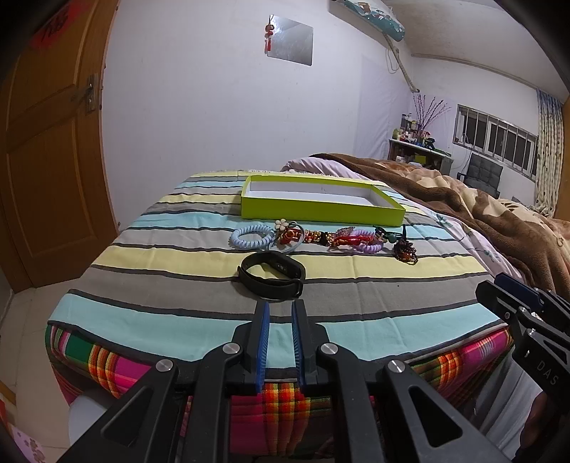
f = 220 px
what is distance of the spot at (131, 310) to the camera
Give it in centimeters. Just the number.
15.8
Give me the range from the camera to the striped cloth at (143, 313). Give it in centimeters. Just the number.
15.8
Which is further off, the spot at (340, 132) or the spot at (389, 242)?
spot at (340, 132)
Say whether the spot at (315, 419) sits closer to the lens than the spot at (193, 71) does. Reply YES or NO.
YES
how much deeper in the frame is the spot at (110, 162) than the spot at (197, 318)
Give it in centimeters. Just the number.
76.9
Could you tell me how far apart the striped cloth at (143, 313) and the spot at (340, 132) really are? Give it in centimeters. Just the number.
204.4
